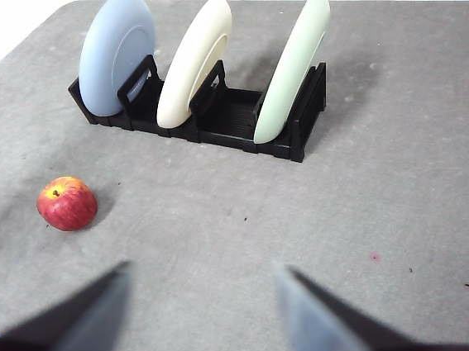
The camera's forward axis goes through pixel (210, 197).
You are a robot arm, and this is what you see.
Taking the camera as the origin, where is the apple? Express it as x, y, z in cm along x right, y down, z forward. -19.0, 1.0, 49.9
